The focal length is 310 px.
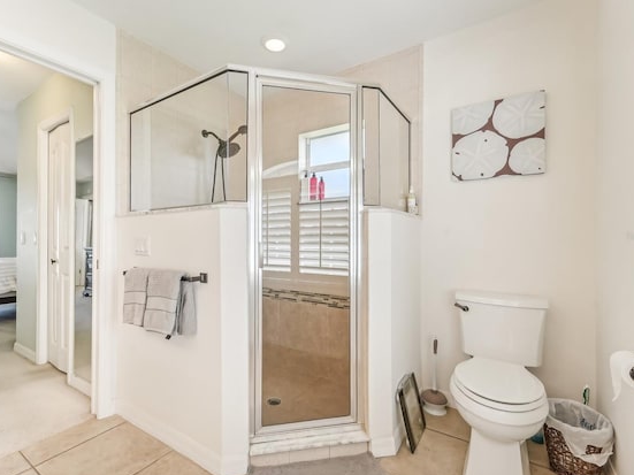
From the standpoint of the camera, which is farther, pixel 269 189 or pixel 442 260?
pixel 442 260

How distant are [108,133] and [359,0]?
1.74m

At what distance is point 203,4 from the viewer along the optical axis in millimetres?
1834

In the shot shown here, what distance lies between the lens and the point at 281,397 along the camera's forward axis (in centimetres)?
180

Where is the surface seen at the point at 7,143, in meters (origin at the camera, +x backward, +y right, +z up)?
(-4.30, -4.51, 1.37)

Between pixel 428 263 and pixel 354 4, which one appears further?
pixel 428 263

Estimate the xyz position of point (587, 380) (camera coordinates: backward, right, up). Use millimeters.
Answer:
(-1841, 1491, -791)

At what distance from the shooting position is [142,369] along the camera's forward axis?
6.05 ft

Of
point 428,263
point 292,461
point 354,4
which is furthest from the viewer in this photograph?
point 428,263

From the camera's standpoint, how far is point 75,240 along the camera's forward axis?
2.31 metres

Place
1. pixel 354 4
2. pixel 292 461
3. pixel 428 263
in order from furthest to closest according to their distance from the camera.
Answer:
pixel 428 263 > pixel 354 4 > pixel 292 461

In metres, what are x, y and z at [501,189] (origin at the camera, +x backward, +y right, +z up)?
(-2.02, 1.13, 0.30)

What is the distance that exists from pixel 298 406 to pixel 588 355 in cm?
164

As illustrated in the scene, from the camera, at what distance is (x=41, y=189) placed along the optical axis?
8.68ft

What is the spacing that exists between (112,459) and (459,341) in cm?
212

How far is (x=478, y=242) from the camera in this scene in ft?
6.87

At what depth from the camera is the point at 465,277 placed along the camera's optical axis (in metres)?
2.13

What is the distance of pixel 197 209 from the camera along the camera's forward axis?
160cm

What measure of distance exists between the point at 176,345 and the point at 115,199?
104 centimetres

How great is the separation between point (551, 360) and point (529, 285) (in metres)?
0.44

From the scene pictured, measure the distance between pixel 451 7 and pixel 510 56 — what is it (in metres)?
0.47

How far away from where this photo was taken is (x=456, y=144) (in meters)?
2.14
